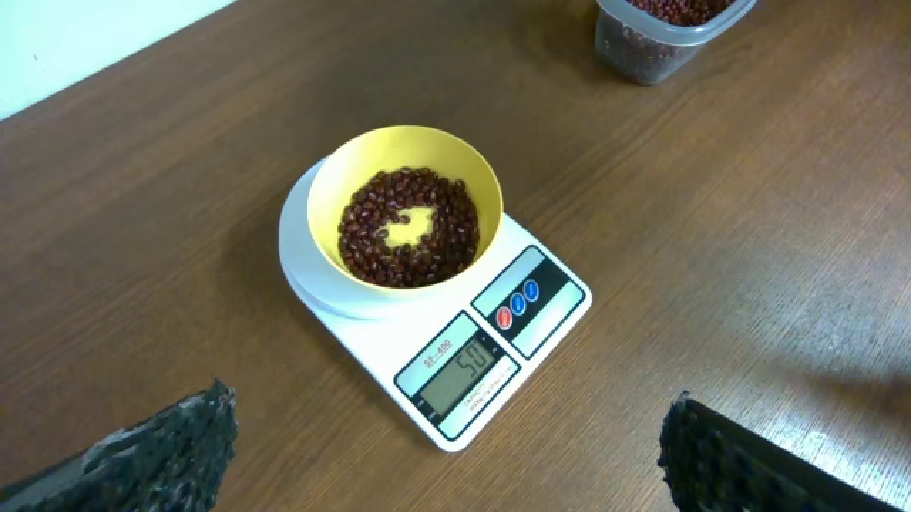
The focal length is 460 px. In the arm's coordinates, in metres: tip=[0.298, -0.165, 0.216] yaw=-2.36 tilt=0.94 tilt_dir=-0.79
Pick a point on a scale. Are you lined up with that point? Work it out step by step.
Scale: at (450, 349)
Where the gripper would land, going straight down: (454, 471)
Offset right in the picture ≈ -0.003 m
Offset up in the picture ≈ 0.074 m
Picture right, in the arm's axes = (cos(yaw), sin(yaw)) = (cos(-2.36), sin(-2.36)) = (-0.710, -0.704)
Picture up, in the arm's axes = (-sin(yaw), cos(yaw)) = (0.704, -0.710)
Move = offset right × picture right + offset up × picture up = -0.003 × (-0.710, -0.704) + 0.074 × (0.704, -0.710) = (0.054, -0.050) m
Goal = tip + move = (0.298, -0.165) + (0.054, -0.050) = (0.352, -0.215) m
Distance to move = √(0.054² + (-0.050)²) = 0.074 m
Lined up (within 0.02 m)? 0.074 ≥ 0.02, so no
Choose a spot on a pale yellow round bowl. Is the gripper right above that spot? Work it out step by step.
Pale yellow round bowl: at (390, 148)
Where the gripper would land, going straight down: (454, 471)
Offset right in the picture ≈ -0.045 m
Offset up in the picture ≈ 0.201 m
Picture right, in the arm's axes = (cos(yaw), sin(yaw)) = (cos(-2.36), sin(-2.36)) = (-0.710, -0.704)
Picture up, in the arm's axes = (-sin(yaw), cos(yaw)) = (0.704, -0.710)
Move = offset right × picture right + offset up × picture up = -0.045 × (-0.710, -0.704) + 0.201 × (0.704, -0.710) = (0.173, -0.111) m
Goal = tip + move = (0.298, -0.165) + (0.173, -0.111) = (0.471, -0.276) m
Distance to move = √(0.173² + (-0.111)²) = 0.206 m
Lined up (within 0.02 m)? 0.206 ≥ 0.02, so no
